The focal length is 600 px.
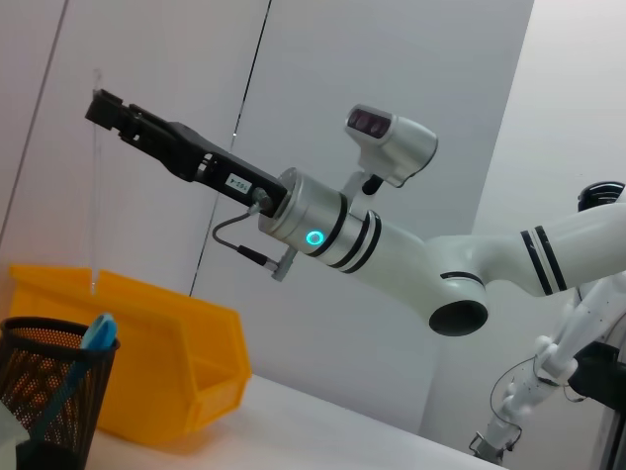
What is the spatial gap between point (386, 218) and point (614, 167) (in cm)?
173.8

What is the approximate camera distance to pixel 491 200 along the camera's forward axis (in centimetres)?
241.9

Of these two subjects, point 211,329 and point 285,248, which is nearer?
point 211,329

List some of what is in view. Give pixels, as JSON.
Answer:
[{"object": "clear ruler", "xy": [95, 185]}]

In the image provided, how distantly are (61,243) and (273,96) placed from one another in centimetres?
43.8

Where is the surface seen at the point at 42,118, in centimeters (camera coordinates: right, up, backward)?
(-27.3, 11.8, -61.0)

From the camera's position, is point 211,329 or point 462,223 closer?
point 211,329

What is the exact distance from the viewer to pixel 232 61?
93.5 cm

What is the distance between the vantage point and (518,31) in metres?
0.900

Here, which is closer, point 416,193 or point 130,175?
point 130,175

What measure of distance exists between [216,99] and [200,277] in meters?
0.286

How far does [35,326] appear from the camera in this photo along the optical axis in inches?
18.23

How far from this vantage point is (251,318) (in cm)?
95.4

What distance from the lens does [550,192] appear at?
2.358m

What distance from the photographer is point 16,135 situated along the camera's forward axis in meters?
0.586

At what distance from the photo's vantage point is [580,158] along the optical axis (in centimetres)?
233.5

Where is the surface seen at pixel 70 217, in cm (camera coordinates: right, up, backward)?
(-27.4, 2.0, -68.5)

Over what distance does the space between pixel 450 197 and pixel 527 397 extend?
46.96 inches
